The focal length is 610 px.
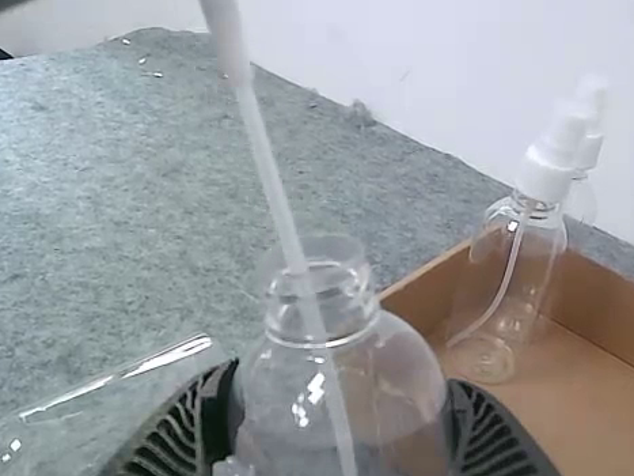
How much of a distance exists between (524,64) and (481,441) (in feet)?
1.36

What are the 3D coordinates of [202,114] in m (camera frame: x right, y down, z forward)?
(-0.101, -0.109, 0.562)

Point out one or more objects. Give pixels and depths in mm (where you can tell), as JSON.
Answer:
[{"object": "uncapped bottle", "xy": [63, 439], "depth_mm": 274}, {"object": "clear bottle", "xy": [333, 439]}]

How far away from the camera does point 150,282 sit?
365 mm

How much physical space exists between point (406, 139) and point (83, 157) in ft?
0.89

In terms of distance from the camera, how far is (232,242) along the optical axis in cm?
40.3

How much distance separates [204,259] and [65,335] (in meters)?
0.09

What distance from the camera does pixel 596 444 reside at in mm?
290

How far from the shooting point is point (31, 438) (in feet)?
0.90

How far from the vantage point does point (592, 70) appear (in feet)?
1.40

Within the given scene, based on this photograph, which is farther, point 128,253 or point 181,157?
point 181,157

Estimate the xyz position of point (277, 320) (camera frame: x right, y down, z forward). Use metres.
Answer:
(-0.007, 0.015, 0.112)

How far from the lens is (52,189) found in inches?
17.31

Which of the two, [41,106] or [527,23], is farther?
[41,106]

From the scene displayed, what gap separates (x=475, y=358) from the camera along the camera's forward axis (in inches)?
12.95

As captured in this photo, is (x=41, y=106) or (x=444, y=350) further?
(x=41, y=106)

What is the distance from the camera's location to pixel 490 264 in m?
0.30

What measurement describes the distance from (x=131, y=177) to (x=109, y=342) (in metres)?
0.17
